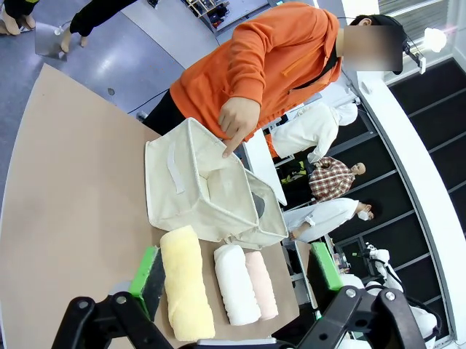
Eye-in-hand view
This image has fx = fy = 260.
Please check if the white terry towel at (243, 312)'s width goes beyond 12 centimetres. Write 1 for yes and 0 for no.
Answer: 0
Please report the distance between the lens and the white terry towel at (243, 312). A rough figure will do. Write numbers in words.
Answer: fifty-eight centimetres
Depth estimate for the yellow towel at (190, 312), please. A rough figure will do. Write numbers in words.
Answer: forty-three centimetres
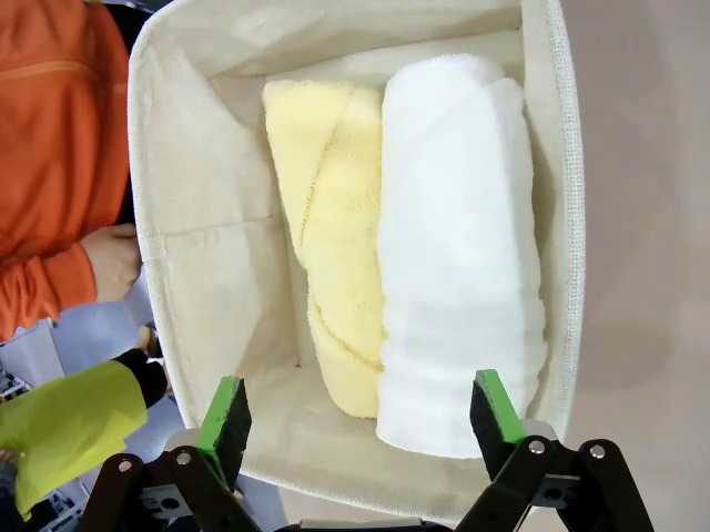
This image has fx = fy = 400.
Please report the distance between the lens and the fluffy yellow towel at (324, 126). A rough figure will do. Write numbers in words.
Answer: twenty-three centimetres
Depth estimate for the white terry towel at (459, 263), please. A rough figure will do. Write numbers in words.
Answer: nineteen centimetres
